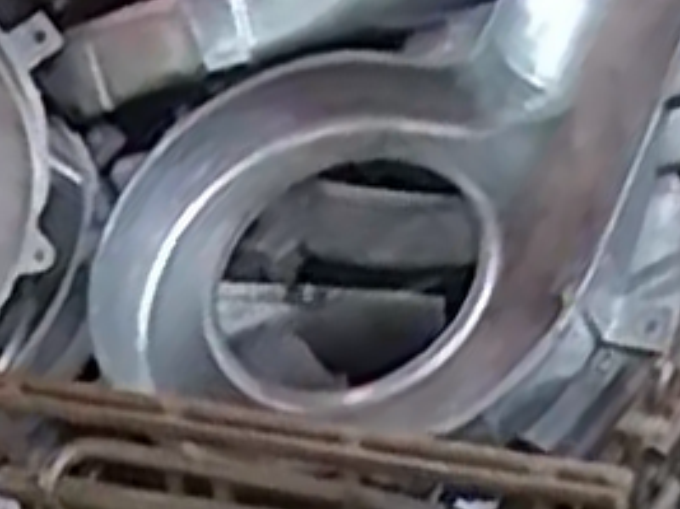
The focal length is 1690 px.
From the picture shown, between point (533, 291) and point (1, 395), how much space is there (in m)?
0.15

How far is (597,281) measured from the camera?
0.44 metres

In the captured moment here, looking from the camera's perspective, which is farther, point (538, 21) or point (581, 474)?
point (538, 21)

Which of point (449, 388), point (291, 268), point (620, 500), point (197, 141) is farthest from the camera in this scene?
point (291, 268)

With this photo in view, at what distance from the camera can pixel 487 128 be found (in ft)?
1.72

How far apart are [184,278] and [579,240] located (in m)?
0.12

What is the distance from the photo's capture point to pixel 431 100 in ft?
1.71

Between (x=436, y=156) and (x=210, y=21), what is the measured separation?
0.325 ft

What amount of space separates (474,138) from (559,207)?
0.121 feet

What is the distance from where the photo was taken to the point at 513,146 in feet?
1.74

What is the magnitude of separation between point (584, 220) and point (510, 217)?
0.04 metres

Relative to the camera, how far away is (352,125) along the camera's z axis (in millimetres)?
526

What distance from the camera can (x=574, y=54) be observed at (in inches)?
20.71

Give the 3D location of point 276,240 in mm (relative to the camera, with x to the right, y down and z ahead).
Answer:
(-21, -5, 553)

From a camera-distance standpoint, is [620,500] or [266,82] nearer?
[620,500]

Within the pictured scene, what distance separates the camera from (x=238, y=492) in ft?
1.45

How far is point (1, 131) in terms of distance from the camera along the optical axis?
57.0 centimetres

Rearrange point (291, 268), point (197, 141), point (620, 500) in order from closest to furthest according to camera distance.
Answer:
point (620, 500) → point (197, 141) → point (291, 268)

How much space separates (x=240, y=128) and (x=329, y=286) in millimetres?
87

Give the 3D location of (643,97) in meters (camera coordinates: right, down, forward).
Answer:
(0.086, -0.045, 0.485)

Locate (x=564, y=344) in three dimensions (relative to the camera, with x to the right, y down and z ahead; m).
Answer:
(0.057, 0.023, 0.432)

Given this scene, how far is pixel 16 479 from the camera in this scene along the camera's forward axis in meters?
0.47
